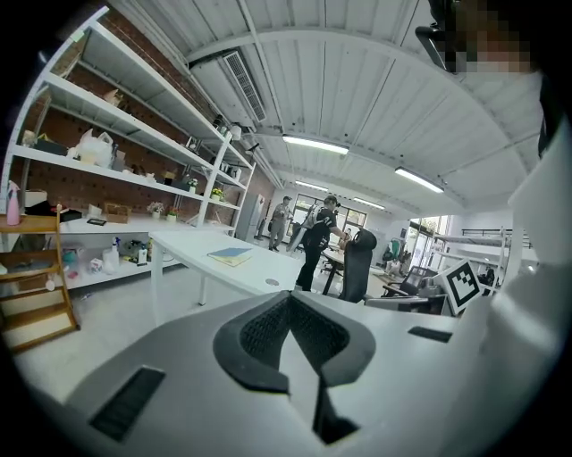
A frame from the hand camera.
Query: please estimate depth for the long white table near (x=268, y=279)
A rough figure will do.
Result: 0.5 meters
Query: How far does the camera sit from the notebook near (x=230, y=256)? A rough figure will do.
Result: 0.7 meters
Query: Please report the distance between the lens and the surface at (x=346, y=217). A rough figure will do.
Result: 5.2 meters
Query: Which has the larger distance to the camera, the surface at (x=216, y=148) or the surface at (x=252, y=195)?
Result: the surface at (x=252, y=195)
